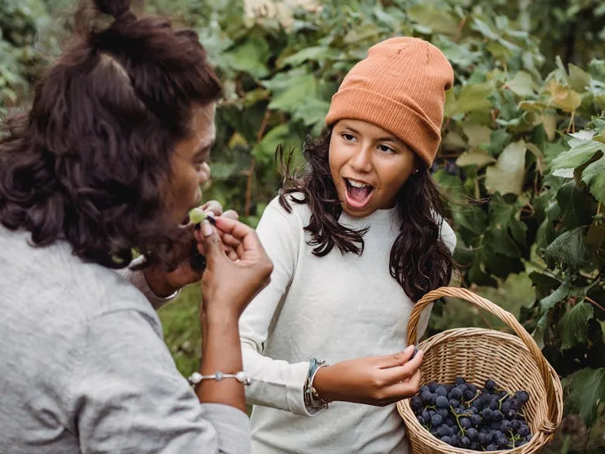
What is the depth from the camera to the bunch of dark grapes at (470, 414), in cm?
199.0
